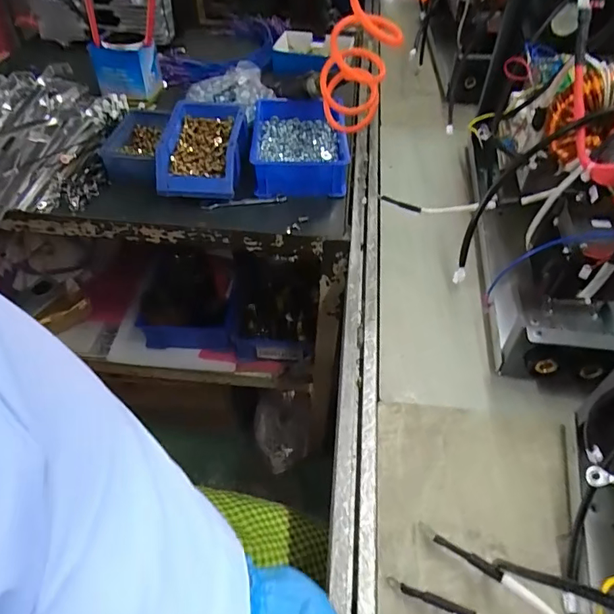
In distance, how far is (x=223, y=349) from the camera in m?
1.030

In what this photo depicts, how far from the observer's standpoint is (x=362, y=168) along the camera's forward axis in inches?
31.28

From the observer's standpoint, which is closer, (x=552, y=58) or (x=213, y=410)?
(x=552, y=58)

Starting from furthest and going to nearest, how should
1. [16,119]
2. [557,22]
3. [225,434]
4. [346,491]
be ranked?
[225,434], [16,119], [557,22], [346,491]

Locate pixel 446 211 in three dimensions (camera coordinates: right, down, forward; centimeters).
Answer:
(18.6, -12.7, 62.9)

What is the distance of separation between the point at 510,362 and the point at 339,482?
0.226m

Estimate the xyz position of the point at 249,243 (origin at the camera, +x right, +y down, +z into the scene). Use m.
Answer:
(-0.083, -0.092, 0.678)

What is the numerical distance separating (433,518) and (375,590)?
82 mm

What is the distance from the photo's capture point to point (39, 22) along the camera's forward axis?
1.072 meters

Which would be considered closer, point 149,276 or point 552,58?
point 552,58

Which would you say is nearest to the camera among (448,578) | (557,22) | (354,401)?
(448,578)

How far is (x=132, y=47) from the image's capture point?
838 mm

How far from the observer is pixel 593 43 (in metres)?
0.486

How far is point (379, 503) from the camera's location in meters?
0.448

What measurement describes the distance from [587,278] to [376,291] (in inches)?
9.53

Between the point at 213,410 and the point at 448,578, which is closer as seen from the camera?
the point at 448,578

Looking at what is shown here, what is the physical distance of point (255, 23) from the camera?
103.0 centimetres

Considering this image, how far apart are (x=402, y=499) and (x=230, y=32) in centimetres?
101.6

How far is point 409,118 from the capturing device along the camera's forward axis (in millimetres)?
931

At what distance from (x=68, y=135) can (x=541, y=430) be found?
2.928ft

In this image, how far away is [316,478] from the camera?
1.212m

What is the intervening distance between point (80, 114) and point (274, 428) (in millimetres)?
813

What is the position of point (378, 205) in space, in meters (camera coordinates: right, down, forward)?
(0.107, -0.153, 0.707)
